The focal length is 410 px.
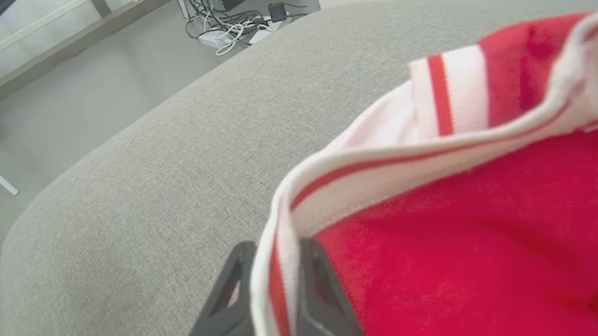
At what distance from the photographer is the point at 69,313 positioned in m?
0.237

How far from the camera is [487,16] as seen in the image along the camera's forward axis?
367mm

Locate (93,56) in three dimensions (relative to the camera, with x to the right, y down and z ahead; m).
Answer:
(-1.212, -0.652, 2.399)

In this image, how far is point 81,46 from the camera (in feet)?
8.072

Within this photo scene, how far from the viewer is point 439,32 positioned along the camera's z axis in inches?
14.39

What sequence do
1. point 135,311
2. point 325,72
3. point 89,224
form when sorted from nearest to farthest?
point 135,311, point 89,224, point 325,72

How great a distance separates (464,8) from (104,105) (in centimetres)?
173.8

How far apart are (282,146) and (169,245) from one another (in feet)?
0.336

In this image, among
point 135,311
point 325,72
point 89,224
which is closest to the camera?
point 135,311

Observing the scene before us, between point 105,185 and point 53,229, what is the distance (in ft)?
0.184

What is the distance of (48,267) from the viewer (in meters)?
0.286

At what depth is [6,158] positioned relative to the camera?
1.789 m

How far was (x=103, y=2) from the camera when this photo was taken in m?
2.437

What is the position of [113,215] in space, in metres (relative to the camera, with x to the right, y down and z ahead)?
(-0.145, 0.037, 0.308)

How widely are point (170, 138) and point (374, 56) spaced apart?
19.2 cm

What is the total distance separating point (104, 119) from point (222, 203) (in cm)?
163.4

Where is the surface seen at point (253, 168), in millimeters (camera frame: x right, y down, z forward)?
(-32, 0, 282)

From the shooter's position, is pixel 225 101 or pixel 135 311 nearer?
pixel 135 311

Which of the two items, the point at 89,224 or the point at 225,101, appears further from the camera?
the point at 225,101

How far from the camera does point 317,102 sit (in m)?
0.324

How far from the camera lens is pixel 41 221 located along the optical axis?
345mm

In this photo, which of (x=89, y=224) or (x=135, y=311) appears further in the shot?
(x=89, y=224)

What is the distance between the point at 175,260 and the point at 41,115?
7.189ft
